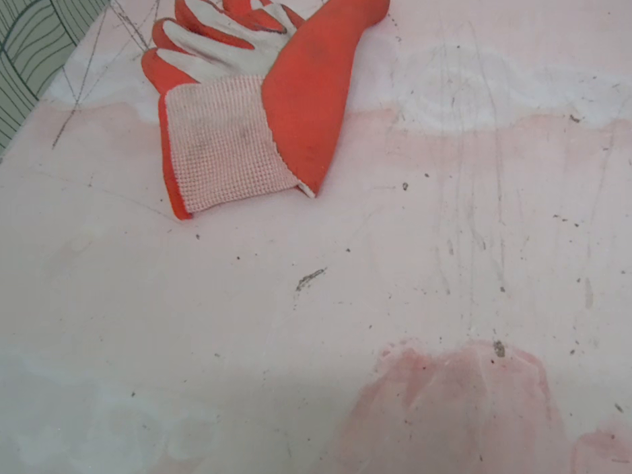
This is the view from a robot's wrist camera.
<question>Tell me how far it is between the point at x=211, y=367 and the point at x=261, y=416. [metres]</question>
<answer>~0.028 metres</answer>
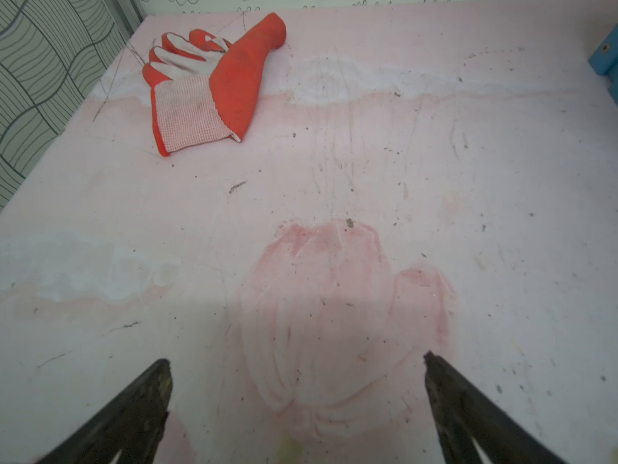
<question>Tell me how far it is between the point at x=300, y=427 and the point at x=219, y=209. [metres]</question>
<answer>~0.123 metres</answer>
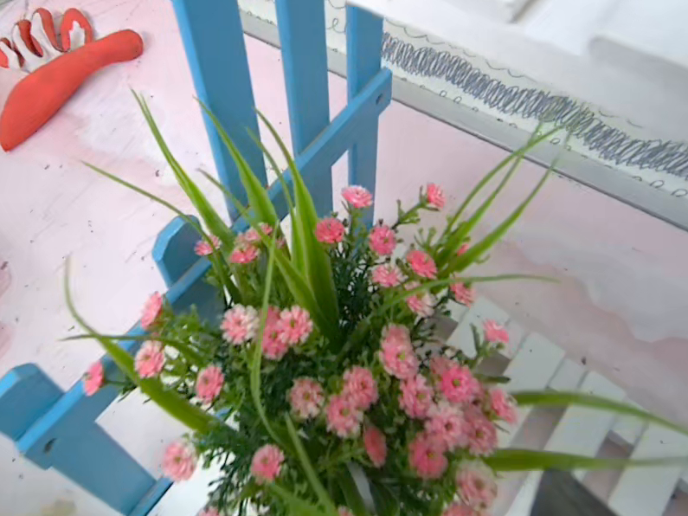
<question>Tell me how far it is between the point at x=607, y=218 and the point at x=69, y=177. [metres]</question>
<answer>~0.380 metres</answer>
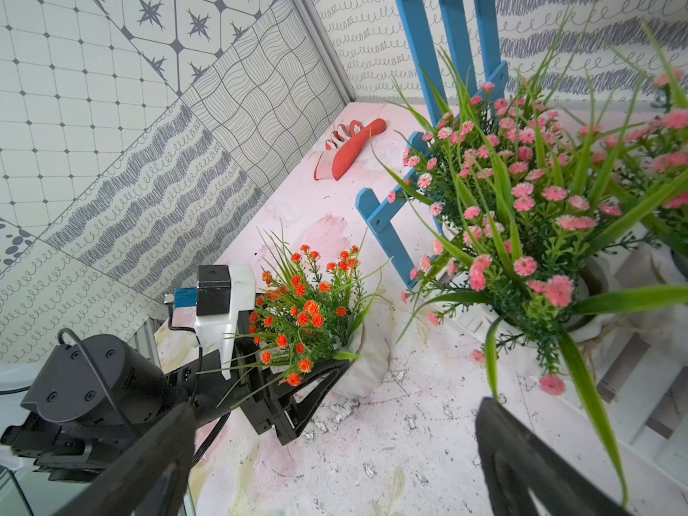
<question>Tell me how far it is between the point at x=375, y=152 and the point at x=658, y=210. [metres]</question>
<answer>~0.458 metres</answer>
